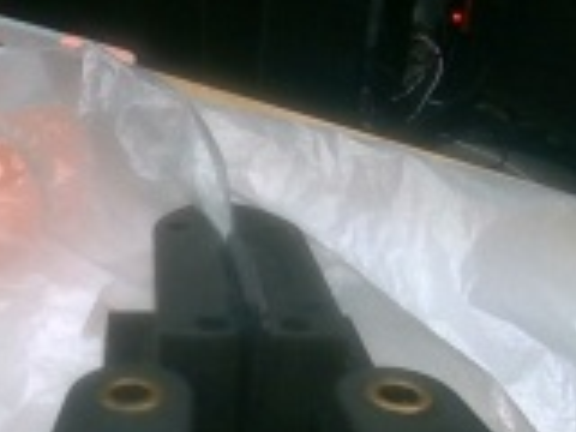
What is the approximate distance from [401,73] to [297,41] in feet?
1.424

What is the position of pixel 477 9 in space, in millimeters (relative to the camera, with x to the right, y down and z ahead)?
(442, -495, 2001)

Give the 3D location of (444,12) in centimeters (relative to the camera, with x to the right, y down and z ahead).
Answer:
(36.8, -49.1, 200.4)

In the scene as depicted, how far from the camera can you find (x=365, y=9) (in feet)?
5.884

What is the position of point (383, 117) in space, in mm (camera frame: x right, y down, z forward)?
(225, -242, 2008)

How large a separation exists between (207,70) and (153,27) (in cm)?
14.2

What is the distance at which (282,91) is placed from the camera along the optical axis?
167.6 cm

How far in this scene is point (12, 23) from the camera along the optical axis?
0.480 m

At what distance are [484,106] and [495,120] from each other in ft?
0.168

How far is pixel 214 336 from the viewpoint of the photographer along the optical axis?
3.14 inches

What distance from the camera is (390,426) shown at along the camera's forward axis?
7.0 cm

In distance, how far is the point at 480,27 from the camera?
79.03 inches

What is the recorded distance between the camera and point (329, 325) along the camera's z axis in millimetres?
83

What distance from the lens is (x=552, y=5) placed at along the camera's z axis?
5.976ft

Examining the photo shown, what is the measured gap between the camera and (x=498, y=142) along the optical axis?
1.982 m
